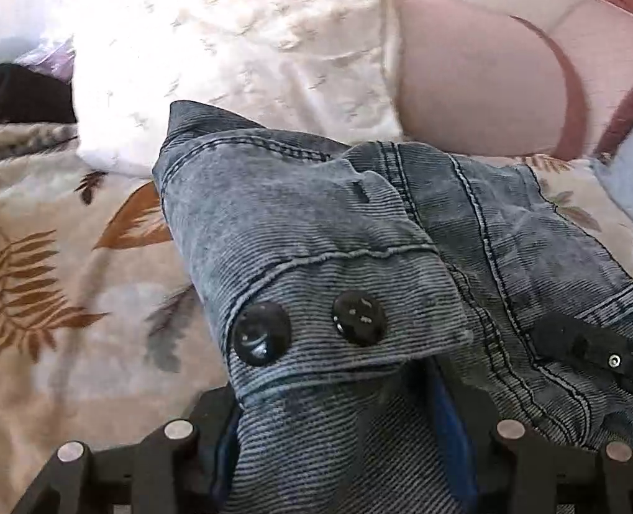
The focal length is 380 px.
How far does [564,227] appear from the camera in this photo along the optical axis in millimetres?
175

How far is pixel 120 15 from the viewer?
0.324m

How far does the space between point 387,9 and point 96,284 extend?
474 mm

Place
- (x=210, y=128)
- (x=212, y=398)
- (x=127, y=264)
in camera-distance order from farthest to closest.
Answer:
(x=127, y=264)
(x=210, y=128)
(x=212, y=398)

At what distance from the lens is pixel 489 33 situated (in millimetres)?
489

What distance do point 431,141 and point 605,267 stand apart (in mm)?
419

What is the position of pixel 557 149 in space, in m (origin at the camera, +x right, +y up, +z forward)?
(0.433, 0.195, 0.571)

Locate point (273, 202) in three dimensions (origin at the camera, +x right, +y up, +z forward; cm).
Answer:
(-1.3, 1.6, 11.1)

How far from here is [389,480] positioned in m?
0.079

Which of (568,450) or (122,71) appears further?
(122,71)

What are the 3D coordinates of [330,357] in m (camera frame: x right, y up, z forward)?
(0.003, -0.022, 0.082)

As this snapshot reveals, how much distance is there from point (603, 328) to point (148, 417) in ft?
0.846

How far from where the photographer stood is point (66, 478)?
57mm

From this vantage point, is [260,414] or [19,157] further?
[19,157]

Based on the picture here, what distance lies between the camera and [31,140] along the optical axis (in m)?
0.357

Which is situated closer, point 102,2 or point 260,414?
point 260,414

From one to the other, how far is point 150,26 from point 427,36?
0.365 meters

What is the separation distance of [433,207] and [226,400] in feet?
0.440

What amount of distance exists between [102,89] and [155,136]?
3.54 inches

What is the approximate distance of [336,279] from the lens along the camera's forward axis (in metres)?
0.093

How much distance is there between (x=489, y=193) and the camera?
0.190 meters

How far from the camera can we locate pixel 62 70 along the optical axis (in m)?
0.382

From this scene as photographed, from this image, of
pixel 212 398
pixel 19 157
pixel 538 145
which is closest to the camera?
pixel 212 398
